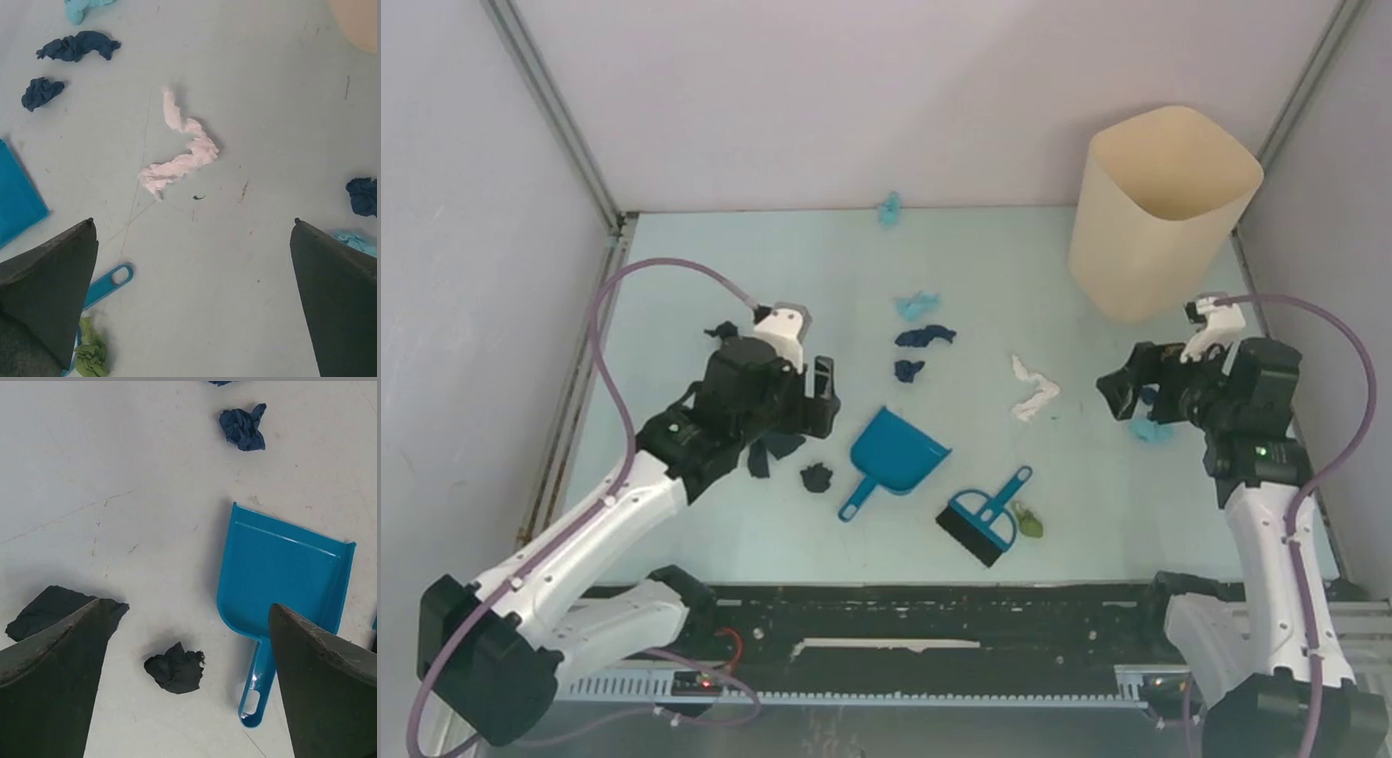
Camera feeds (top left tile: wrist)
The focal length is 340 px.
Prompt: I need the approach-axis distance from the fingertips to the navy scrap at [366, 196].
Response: The navy scrap at [366, 196]: 9.3 cm.

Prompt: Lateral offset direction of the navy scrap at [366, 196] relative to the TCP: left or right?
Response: I'd say right.

